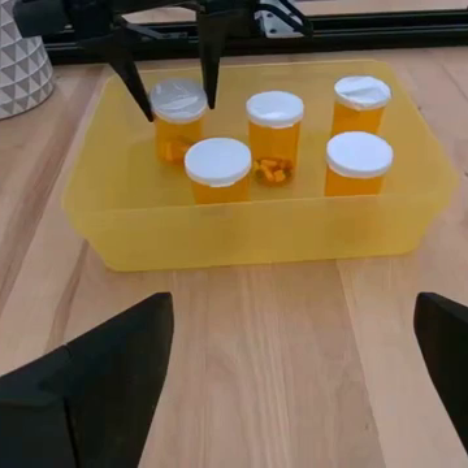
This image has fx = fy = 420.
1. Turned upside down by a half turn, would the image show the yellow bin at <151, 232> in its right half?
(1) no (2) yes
(2)
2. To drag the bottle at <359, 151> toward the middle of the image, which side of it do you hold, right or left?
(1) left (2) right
(1)
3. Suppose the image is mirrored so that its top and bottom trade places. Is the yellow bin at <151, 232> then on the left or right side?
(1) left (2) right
(1)
